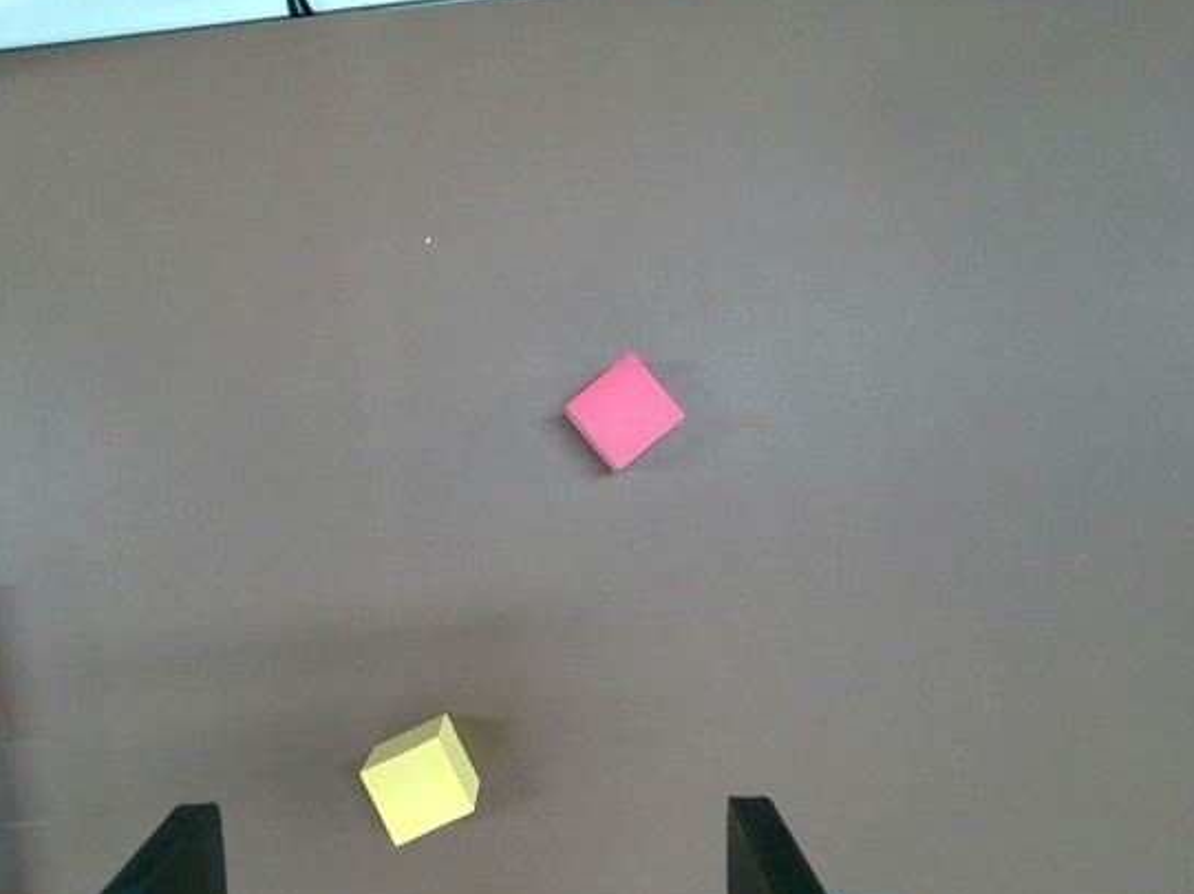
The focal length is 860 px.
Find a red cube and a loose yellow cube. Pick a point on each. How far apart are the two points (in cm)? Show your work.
Red cube: at (621, 409), depth ≈ 59.1 cm
Loose yellow cube: at (420, 782), depth ≈ 60.0 cm
Difference in the image plane ≈ 29.7 cm
Depth difference = 60.0 − 59.1 = 0.9 cm
Distance = √(difference in the image plane² + depth difference²) = √(29.7² + 0.9²) = 29.7 cm
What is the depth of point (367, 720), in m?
0.661
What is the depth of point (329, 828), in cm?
66.5
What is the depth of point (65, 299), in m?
0.659
